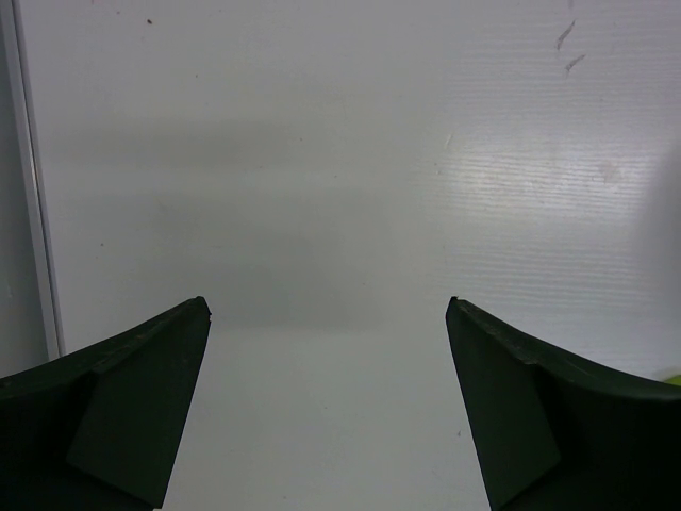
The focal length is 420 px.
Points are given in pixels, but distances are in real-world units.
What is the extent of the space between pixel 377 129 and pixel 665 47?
0.177 m

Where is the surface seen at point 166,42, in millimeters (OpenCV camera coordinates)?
(-117, -140, 271)

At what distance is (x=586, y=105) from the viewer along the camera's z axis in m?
0.257

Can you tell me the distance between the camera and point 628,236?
0.270 metres

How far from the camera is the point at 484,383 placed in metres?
0.111

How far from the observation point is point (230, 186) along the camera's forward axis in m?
0.286

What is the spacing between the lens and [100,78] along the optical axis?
27.9cm

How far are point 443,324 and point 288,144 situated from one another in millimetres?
162

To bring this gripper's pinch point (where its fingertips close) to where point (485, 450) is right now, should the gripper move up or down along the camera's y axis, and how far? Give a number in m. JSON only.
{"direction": "down", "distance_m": 0.034}

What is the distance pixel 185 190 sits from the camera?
0.949ft

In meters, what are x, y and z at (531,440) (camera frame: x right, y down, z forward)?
(0.038, 0.037, 0.084)

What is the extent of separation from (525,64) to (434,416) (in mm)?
246

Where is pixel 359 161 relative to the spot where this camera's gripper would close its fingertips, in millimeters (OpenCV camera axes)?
(16, -81, 126)

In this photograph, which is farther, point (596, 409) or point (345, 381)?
point (345, 381)

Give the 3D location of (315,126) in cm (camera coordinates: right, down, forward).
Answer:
(-1.9, -8.5, 27.4)

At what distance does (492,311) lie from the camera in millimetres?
287

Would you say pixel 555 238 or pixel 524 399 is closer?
pixel 524 399

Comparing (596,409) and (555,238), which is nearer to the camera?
(596,409)

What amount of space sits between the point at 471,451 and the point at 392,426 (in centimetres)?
6.2

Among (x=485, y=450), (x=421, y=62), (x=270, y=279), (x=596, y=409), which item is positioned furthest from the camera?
(x=270, y=279)

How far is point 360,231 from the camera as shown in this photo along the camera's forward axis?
28.4cm

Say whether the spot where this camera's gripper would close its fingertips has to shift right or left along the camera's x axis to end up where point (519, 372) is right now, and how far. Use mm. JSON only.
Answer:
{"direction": "right", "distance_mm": 44}

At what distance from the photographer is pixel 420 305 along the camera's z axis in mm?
290

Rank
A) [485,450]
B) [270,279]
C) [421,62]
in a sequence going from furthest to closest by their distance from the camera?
[270,279]
[421,62]
[485,450]

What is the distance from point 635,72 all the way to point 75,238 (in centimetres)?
39.1

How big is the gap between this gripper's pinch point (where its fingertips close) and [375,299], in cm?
14.7

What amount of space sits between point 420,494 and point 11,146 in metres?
0.396
